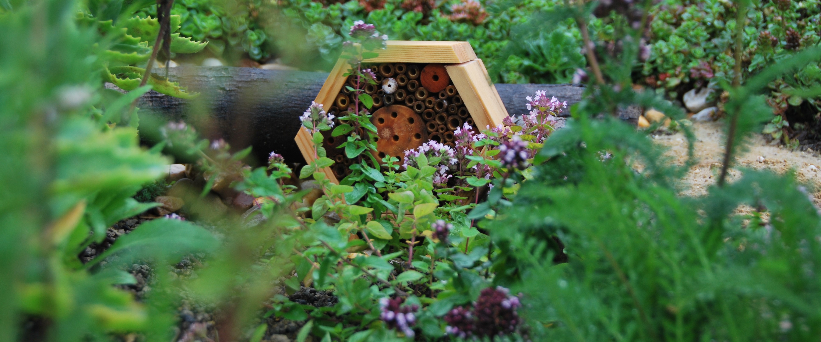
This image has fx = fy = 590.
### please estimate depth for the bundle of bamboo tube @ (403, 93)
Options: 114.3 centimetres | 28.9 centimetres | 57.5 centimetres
57.5 centimetres

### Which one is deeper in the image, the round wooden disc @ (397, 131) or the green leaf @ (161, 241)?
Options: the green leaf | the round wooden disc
the round wooden disc

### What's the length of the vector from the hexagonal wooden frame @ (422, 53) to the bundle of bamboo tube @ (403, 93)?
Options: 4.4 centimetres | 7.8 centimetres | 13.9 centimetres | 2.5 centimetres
4.4 centimetres

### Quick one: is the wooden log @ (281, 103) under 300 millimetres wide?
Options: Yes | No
Yes

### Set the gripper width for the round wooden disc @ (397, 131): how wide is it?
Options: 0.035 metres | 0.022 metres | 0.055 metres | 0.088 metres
0.055 metres

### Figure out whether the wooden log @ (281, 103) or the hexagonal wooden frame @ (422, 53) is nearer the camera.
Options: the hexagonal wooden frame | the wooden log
the hexagonal wooden frame

